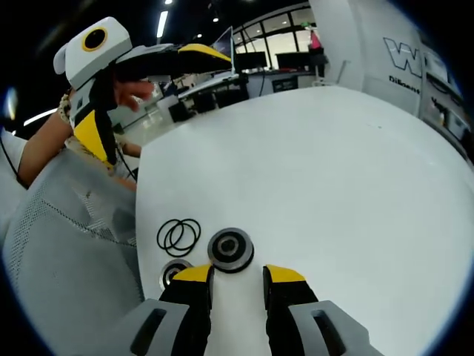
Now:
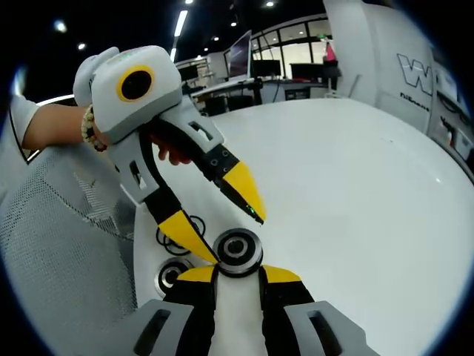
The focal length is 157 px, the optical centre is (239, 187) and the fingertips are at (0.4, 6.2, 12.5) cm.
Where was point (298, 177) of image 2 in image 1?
[286, 171]
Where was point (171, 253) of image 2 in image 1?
[172, 255]
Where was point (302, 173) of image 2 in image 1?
[291, 166]
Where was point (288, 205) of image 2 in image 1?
[277, 199]
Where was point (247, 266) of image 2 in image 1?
[240, 262]
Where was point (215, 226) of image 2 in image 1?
[209, 227]
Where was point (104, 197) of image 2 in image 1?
[101, 208]
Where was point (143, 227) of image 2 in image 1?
[144, 232]
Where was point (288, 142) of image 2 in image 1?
[276, 136]
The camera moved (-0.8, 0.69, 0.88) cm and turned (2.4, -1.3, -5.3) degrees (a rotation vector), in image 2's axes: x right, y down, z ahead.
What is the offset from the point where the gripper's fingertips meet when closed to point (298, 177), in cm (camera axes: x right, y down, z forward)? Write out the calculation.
In image 1: (286, 171)
Lens distortion: small
Without the rotation = (286, 171) rotated by (-2.4, 1.3, 5.3) degrees = (291, 182)
Disparity in x = 291 - 298 = -7 px, too small to triangulate
Depth ≈ 20.6 cm
Right of the camera ≈ 8.2 cm
Down from the camera ≈ -1.4 cm
Offset = (right, down, depth) - fingertips = (8.2, -1.4, 20.6) - (0.4, 6.2, 12.5) = (7.8, -7.6, 8.1) cm
Would closing now pinch that exact spot? no
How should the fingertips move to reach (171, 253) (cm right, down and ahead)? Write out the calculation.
In image 1: (172, 255)
Lens distortion: too large to triangulate
Depth ≈ 14.4 cm
Right of the camera ≈ -7.1 cm
Down from the camera ≈ 6.9 cm
Offset = (right, down, depth) - fingertips = (-7.1, 6.9, 14.4) - (0.4, 6.2, 12.5) = (-7.5, 0.7, 1.9) cm
Would closing now pinch that exact spot? no
